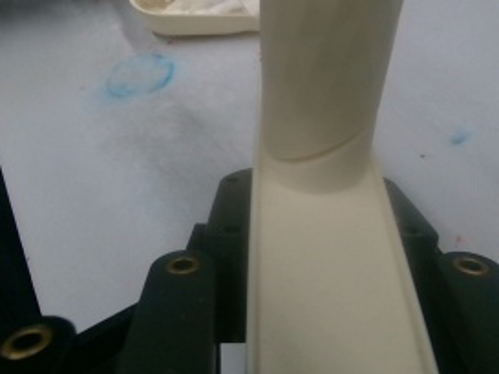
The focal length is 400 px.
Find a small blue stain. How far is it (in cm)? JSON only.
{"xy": [141, 75], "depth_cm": 27.6}
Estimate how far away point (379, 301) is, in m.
0.07
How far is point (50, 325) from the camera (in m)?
0.06
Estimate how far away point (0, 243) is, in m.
0.29
